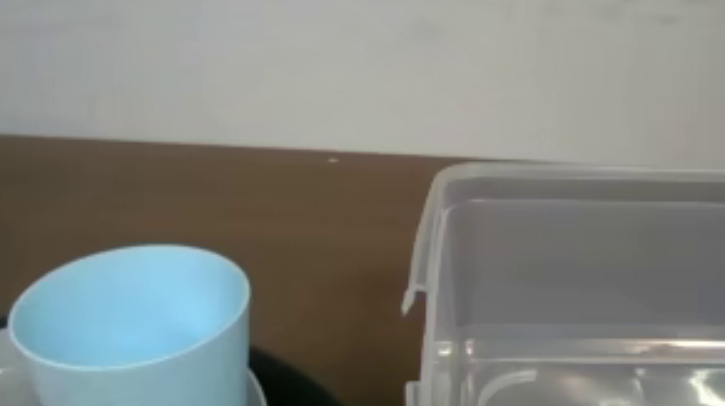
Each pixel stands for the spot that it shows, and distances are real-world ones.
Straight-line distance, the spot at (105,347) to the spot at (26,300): 33 mm.
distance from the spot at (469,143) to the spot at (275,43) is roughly 161 mm
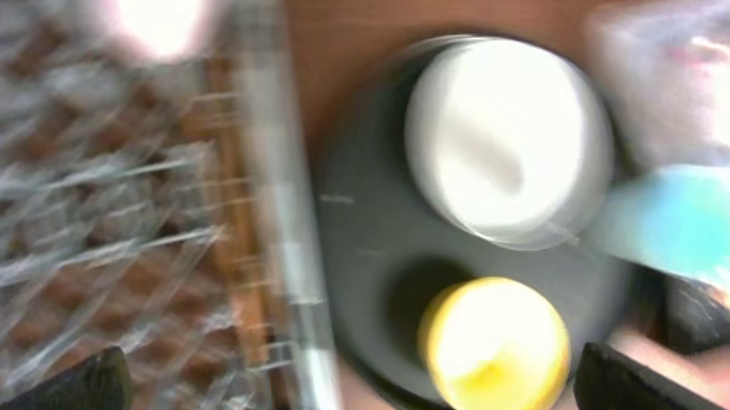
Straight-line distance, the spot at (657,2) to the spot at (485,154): 276 mm.
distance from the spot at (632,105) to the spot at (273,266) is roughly 398 mm
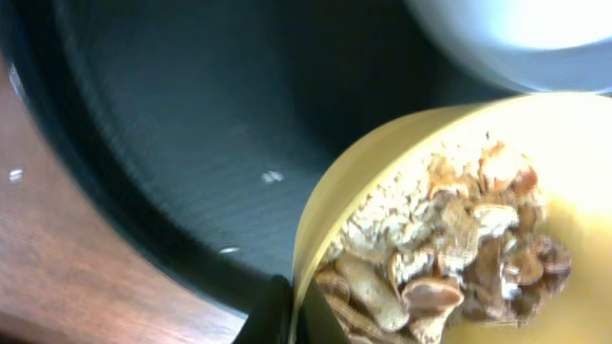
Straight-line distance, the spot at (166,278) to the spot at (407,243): 150 mm.
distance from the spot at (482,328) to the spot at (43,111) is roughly 195 mm
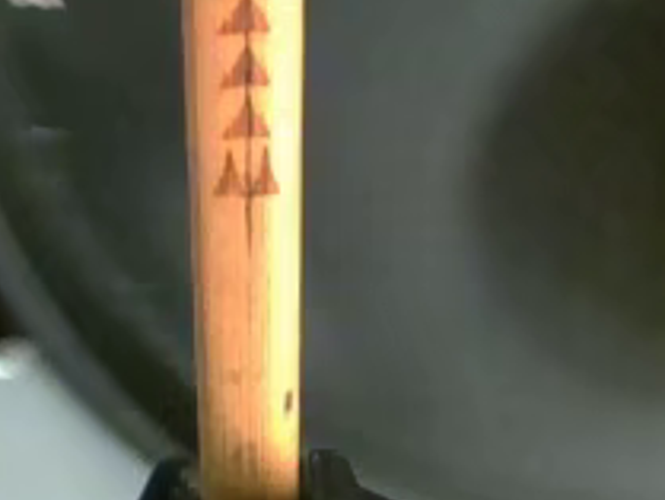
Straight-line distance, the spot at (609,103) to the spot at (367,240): 63 mm.
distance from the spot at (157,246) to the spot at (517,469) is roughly 107 mm
